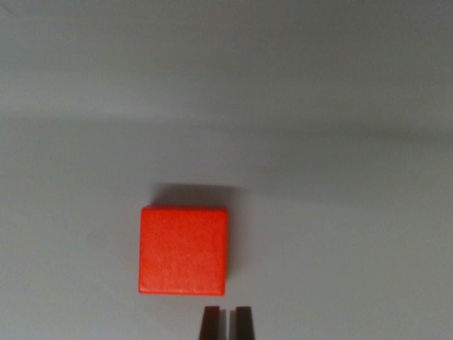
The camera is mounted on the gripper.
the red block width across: 0.044 m.
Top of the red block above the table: 0.022 m.
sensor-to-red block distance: 0.225 m.
